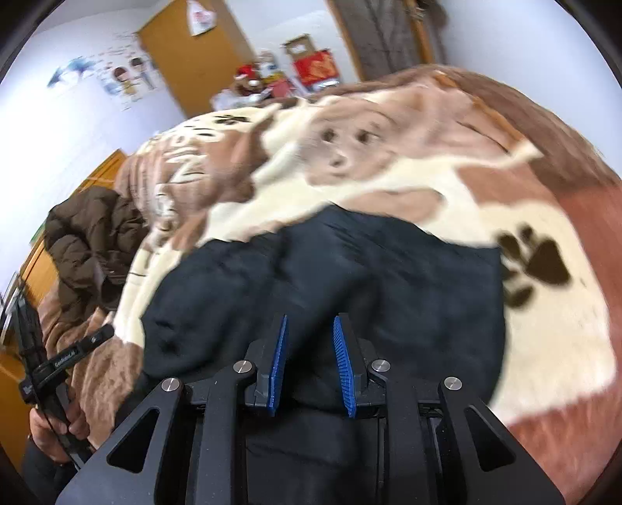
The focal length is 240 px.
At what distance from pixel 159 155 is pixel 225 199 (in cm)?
33.7

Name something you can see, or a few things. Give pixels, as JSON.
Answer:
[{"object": "brown padded coat", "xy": [89, 237]}, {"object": "garment", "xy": [350, 280]}]

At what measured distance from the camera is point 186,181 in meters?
0.578

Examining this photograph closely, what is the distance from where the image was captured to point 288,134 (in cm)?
51.6

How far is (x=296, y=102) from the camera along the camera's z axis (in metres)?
0.717

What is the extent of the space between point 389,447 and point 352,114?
0.560 meters

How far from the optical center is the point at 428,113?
1.353 ft

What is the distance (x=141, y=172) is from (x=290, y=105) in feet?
1.934

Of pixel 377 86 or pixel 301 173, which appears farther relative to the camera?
pixel 377 86

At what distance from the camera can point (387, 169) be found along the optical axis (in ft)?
1.329

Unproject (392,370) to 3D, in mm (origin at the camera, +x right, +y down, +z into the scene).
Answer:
(28, 37, 71)

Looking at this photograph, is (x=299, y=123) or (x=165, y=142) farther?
(x=165, y=142)

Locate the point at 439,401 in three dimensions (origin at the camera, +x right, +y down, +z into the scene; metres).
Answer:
(0.041, 0.044, 0.057)

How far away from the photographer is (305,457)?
0.163m

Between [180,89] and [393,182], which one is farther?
[180,89]

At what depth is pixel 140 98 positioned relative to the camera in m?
1.351

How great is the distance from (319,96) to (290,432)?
0.996m

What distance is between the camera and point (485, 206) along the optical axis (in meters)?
0.267
